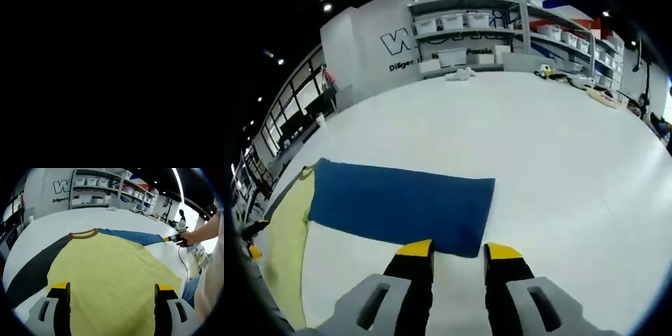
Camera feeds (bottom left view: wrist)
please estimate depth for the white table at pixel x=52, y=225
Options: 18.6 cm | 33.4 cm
33.4 cm
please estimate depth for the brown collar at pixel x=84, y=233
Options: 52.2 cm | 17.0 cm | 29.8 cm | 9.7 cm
29.8 cm
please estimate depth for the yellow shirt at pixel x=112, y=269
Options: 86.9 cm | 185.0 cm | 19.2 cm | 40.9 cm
19.2 cm
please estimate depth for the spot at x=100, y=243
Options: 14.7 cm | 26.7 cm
26.7 cm
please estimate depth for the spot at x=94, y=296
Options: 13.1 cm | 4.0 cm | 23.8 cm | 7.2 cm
13.1 cm
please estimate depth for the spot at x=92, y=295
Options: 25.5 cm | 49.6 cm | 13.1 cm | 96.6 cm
13.1 cm
